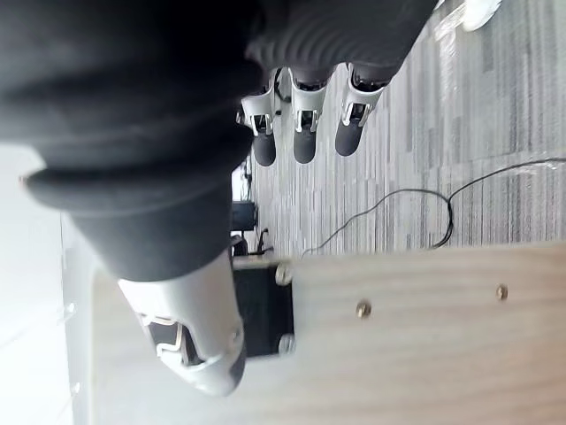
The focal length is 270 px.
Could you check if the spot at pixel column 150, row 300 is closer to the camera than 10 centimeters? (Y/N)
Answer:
Y.
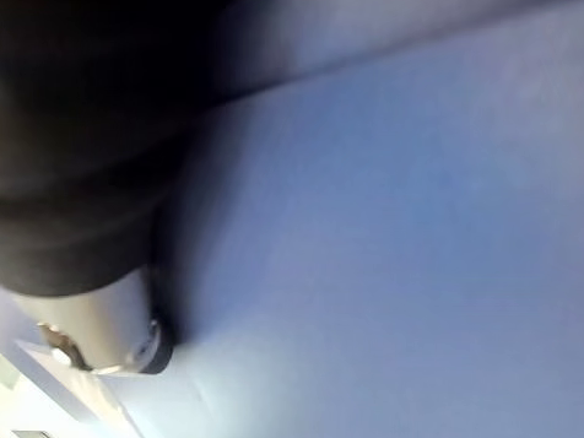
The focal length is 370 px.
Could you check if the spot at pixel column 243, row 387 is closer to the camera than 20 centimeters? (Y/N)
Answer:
Y.
